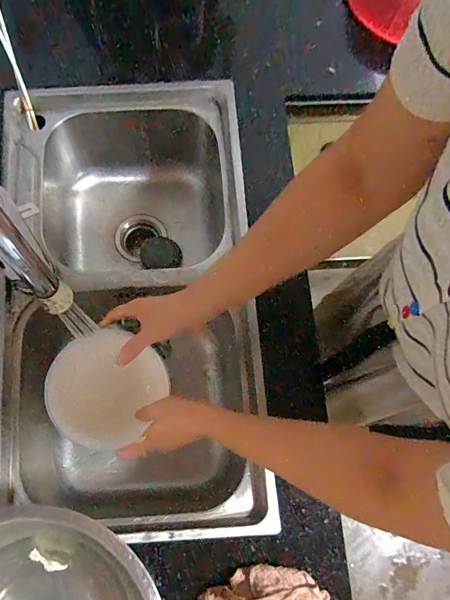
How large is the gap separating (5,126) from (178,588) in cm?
77.9

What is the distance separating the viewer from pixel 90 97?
720 millimetres

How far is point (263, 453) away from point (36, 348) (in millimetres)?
399

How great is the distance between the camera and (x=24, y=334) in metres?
0.565

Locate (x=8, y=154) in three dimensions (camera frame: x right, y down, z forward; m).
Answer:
(-0.377, -0.243, 0.667)

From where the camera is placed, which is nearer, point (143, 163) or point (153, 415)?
point (153, 415)

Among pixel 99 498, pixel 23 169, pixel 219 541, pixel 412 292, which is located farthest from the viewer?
pixel 23 169

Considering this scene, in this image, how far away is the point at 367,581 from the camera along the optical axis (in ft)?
3.849

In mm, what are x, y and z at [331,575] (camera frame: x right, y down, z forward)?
(140, 365, 460)

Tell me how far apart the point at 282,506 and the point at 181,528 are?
145 millimetres

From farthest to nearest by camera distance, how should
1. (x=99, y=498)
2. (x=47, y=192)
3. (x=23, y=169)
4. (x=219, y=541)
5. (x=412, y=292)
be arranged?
(x=47, y=192) > (x=23, y=169) > (x=99, y=498) > (x=219, y=541) > (x=412, y=292)

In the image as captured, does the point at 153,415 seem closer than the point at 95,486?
Yes

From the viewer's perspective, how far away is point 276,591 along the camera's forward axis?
0.419 m

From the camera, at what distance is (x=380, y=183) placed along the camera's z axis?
1.381 feet

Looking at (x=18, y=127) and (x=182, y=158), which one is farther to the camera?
(x=182, y=158)

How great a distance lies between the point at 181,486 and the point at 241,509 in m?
0.147

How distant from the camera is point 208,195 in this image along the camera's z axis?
32.94 inches

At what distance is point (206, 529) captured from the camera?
468mm

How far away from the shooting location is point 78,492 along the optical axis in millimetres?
594

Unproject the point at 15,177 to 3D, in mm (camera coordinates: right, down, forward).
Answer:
(-364, -204, 661)

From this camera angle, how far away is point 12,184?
0.655 metres

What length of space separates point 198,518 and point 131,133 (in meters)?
0.692

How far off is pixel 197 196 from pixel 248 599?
71.9 centimetres
